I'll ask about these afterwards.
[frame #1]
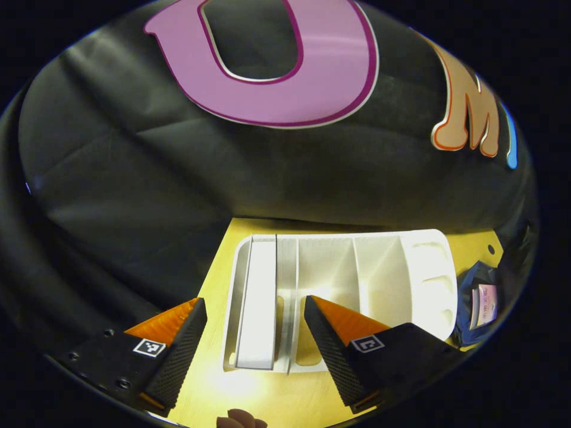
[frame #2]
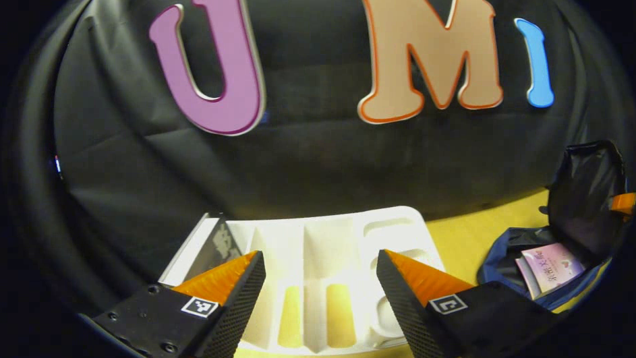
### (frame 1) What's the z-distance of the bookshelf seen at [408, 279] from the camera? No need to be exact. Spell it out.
Two hundred thirty-two millimetres.

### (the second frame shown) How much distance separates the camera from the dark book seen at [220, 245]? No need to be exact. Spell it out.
Two hundred forty-six millimetres.

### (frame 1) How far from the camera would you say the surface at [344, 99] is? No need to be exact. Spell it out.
One hundred fifty-eight millimetres.

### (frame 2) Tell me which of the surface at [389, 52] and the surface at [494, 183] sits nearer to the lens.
The surface at [389, 52].

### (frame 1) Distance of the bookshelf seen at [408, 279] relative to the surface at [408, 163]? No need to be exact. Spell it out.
Two hundred eleven millimetres.

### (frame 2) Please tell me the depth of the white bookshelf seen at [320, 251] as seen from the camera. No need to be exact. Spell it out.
Three hundred sixty-four millimetres.

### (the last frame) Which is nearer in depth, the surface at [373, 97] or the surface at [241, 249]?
The surface at [373, 97].

